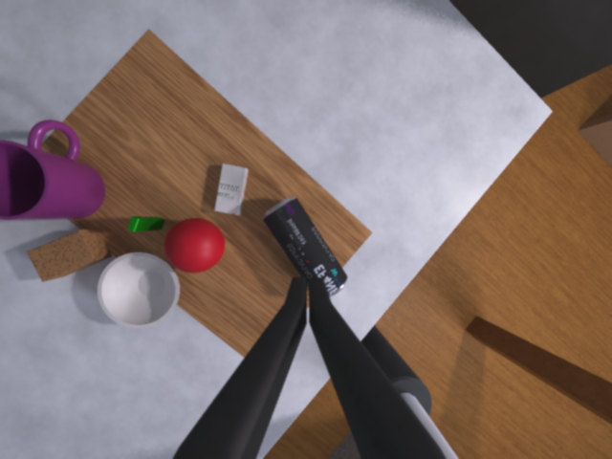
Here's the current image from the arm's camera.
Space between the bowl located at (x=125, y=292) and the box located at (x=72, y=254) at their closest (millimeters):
16
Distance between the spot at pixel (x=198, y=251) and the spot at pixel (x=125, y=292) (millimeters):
140
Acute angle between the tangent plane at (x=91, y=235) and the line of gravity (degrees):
0
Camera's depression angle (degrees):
85
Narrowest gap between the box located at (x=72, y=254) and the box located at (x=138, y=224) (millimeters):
67
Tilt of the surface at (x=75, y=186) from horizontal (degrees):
89
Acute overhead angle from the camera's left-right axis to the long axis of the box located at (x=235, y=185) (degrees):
80
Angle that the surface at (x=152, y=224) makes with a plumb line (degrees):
0
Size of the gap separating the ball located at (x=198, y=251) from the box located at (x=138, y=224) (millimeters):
26
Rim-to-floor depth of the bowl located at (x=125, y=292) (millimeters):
27
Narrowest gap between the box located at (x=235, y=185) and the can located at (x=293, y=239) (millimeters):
35
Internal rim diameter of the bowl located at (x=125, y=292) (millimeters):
87
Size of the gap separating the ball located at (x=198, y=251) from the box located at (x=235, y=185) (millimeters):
17
